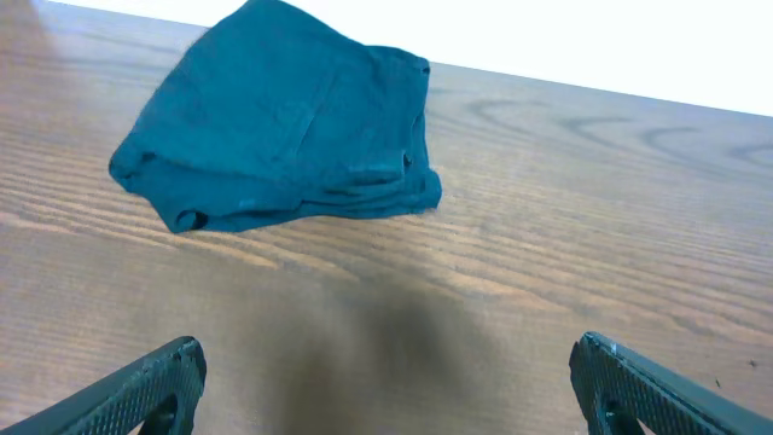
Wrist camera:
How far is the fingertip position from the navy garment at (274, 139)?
around 28.0 cm
